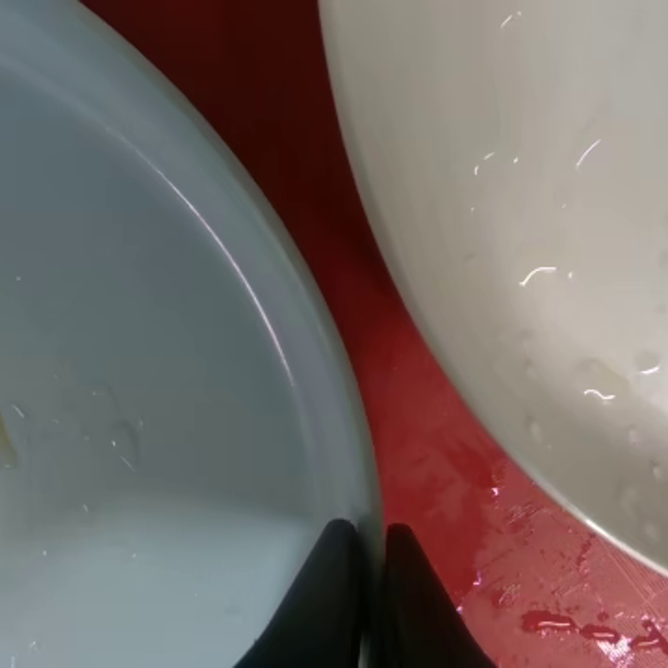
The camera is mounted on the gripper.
- How much reach is still needed along the approach axis to get level with the white plate at (x=663, y=175)? Measure in cm.
- About 1.7 cm.
- How far do I need to slide sideways to line up with the white plate at (x=663, y=175)? Measure in cm.
- Right by 4.3 cm.
- Find the gripper-frame vertical offset from the pointing axis to the white plate at (x=663, y=175). Measure in cm.
- Up by 5.6 cm.
